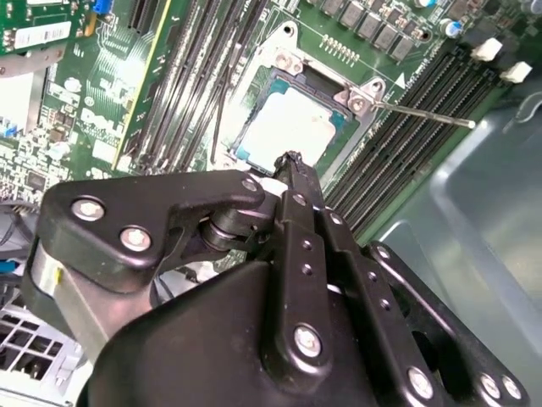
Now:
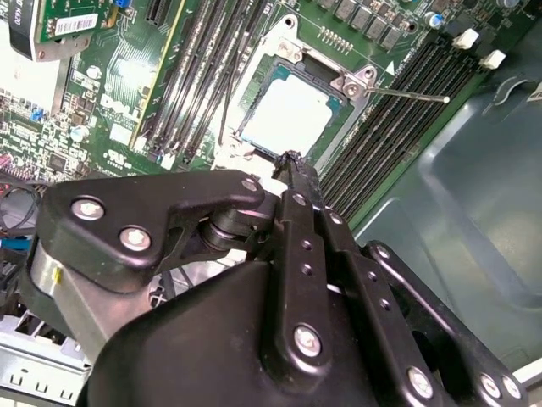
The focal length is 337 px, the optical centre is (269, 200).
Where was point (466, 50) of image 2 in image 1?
[487, 62]
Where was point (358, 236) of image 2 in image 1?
hidden
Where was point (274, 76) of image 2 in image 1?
[272, 90]
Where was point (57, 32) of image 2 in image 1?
[17, 45]
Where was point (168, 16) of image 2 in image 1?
[153, 23]
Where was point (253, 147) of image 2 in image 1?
[249, 165]
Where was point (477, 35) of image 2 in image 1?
[500, 45]
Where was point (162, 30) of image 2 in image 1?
[146, 38]
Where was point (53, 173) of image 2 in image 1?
[33, 192]
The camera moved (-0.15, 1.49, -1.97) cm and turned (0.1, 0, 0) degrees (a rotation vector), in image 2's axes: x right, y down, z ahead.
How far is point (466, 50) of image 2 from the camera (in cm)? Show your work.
In image 1: (487, 62)
Lens distortion: small
With the camera's turn undone = (487, 62) rotated by (-0.1, 0, 0) degrees = (487, 63)
Shift in x = 487 - 466 = 21 px
Pixels from centre = 487 - 269 = 218 px
Depth = (focal length * move right - pixels from centre * move ahead) / shift = (337 * (-0.15) - 218 * (-1.97)) / 21 = (-50.55 - (-429.46)) / 21 = 378.91 / 21 = 18.0 cm
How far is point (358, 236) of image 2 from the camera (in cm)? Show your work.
In image 1: hidden, so can't triangulate
Estimated depth ≈ 26.0 cm
